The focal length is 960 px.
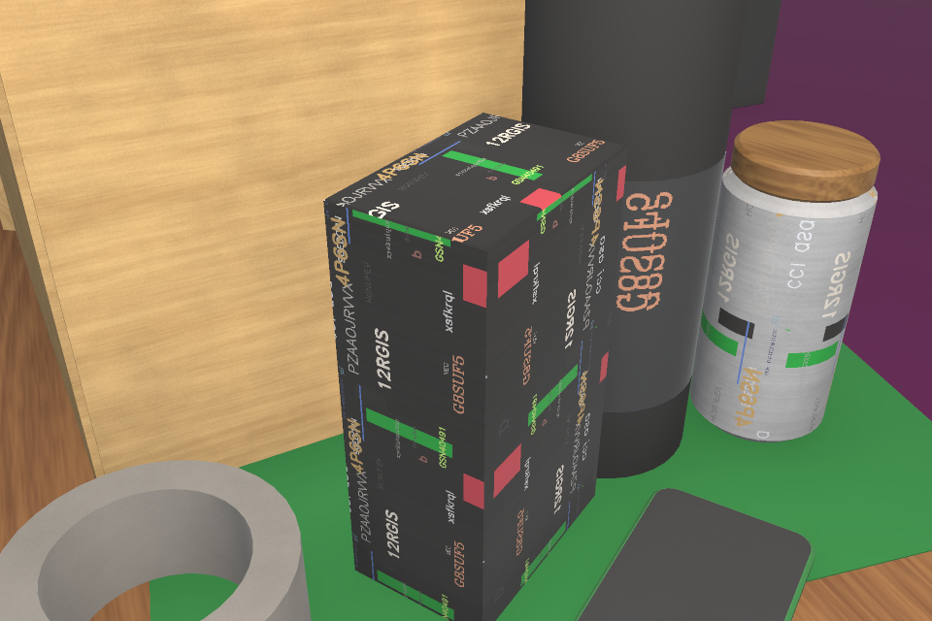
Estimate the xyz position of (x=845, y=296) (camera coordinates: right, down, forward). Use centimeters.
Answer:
(17.4, -0.6, 44.2)

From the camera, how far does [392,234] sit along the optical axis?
30.9cm

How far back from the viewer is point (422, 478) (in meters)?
0.36

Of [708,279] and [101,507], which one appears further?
[708,279]

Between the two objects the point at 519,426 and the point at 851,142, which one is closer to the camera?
the point at 519,426

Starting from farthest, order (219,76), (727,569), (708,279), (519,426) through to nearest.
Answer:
1. (708,279)
2. (727,569)
3. (219,76)
4. (519,426)

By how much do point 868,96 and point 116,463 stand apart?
330.8 centimetres

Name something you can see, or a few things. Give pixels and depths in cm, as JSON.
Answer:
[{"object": "jar", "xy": [782, 277], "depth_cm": 43.0}]

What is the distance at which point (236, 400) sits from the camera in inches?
17.71

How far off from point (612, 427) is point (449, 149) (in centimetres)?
16.3

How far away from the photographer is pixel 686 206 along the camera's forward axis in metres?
0.39

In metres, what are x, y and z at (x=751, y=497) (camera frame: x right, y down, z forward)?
(0.134, 0.088, 0.451)

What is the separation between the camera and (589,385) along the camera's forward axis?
401mm

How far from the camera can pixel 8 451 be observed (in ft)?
1.57

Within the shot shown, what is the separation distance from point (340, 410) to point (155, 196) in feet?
0.49

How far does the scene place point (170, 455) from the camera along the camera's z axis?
1.465ft

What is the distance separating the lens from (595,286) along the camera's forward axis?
0.37m

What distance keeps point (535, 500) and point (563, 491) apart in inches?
1.15
